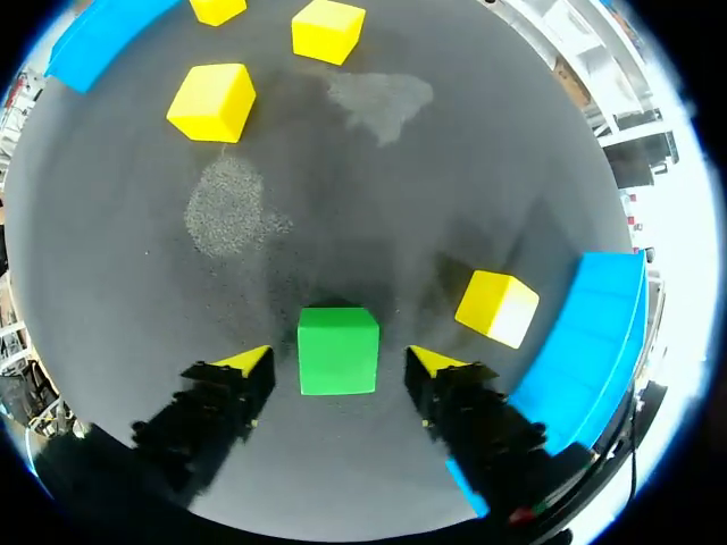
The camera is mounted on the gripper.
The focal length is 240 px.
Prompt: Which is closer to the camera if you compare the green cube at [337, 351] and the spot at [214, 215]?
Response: the green cube at [337, 351]

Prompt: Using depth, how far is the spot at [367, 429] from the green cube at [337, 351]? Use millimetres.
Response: 78 millimetres

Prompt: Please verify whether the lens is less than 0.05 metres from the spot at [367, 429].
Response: nope

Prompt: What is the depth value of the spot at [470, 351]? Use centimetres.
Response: 11.9 centimetres

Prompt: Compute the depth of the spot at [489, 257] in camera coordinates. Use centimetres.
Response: 11.6 centimetres

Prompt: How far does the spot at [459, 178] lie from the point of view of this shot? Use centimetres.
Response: 11.1 centimetres

